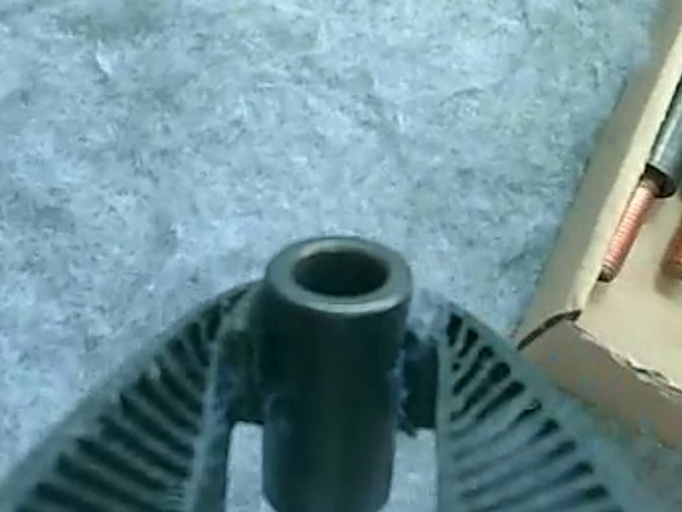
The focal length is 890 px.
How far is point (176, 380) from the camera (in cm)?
10.3
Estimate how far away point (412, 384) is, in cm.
12.0
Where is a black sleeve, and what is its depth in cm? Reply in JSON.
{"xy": [325, 427], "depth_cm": 11.7}
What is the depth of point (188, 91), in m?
0.254
